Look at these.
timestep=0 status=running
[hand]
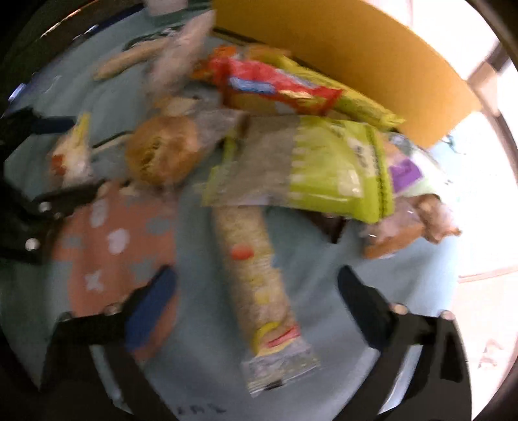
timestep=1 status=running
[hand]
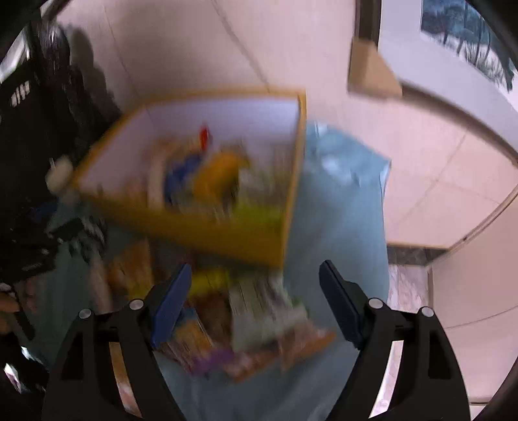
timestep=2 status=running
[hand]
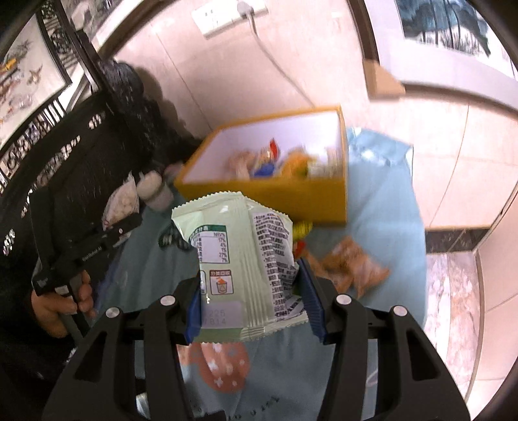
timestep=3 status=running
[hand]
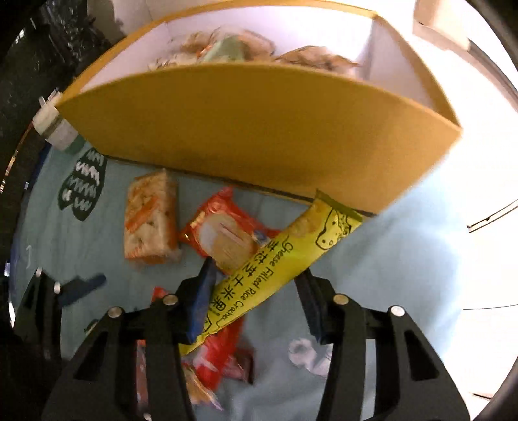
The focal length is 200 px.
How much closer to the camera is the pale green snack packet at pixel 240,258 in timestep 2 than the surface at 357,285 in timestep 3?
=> 3.6 cm.
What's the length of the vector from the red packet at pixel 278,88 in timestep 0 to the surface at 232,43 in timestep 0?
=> 17.6 cm.
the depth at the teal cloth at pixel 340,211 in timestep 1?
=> 27.4 cm.
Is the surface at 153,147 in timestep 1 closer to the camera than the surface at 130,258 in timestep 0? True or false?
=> False.
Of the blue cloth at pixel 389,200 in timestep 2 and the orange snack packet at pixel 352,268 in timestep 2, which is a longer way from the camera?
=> The blue cloth.
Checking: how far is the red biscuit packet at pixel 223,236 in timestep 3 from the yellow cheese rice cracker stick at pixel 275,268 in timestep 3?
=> 5.7 cm.
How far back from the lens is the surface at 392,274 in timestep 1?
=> 86.2 cm.
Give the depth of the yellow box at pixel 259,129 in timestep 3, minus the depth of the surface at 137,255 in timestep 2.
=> -37.1 cm.
